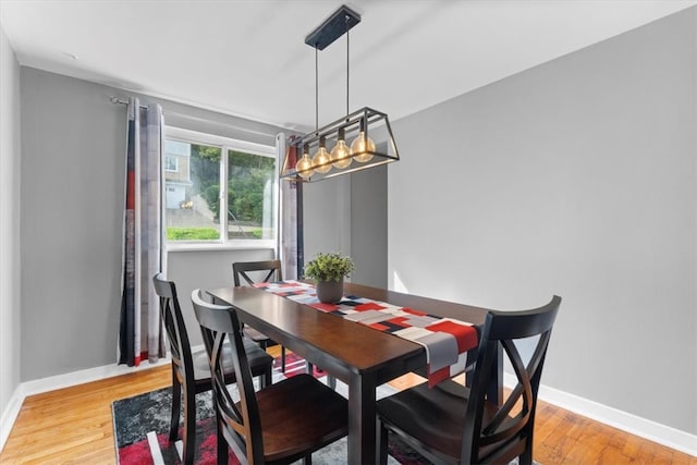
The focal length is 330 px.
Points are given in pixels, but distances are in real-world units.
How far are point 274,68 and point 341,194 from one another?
2.00 m

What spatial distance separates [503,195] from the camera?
8.86 feet

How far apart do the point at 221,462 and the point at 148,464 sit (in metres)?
0.64

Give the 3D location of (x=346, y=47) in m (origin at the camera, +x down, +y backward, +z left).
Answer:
(-1.26, -2.23, 0.01)

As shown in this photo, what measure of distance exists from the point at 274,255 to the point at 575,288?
284cm

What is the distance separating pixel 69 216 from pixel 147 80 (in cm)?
126

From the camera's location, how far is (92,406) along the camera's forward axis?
7.48 feet

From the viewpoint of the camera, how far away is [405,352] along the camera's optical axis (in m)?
1.17

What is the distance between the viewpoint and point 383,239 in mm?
4980

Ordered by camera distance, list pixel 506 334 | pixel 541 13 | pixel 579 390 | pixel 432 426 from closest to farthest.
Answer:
pixel 506 334
pixel 432 426
pixel 541 13
pixel 579 390

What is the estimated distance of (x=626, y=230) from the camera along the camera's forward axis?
206 centimetres

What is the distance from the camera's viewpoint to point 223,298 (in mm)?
2084

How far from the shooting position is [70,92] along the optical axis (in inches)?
103

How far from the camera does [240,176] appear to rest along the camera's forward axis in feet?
11.9

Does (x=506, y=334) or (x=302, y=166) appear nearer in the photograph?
(x=506, y=334)

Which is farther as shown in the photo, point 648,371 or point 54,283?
point 54,283

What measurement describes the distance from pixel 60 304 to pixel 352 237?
3.06 metres

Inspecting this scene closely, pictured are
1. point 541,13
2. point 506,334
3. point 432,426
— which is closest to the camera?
point 506,334

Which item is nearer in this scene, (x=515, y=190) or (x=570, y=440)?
(x=570, y=440)

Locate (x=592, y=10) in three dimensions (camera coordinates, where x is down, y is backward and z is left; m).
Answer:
(-1.27, -1.87, -1.40)

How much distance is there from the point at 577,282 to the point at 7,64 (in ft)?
13.3

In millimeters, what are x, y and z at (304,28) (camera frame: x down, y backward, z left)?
(-1268, -2037, 275)

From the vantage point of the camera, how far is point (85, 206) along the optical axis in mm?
2660
